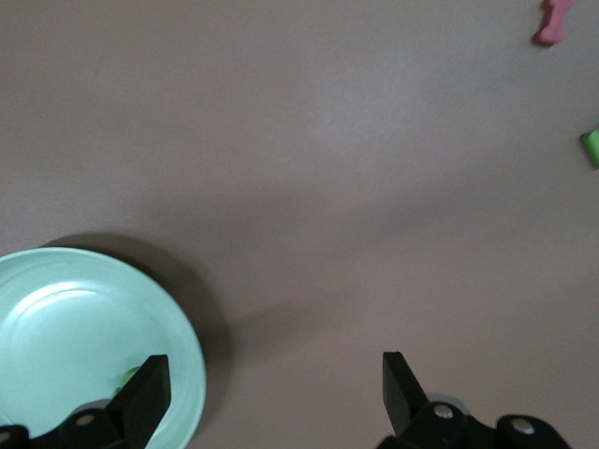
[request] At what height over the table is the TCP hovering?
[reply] About 4.8 inches
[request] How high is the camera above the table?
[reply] About 10.8 inches
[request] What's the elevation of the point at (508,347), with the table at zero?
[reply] About 0.0 inches
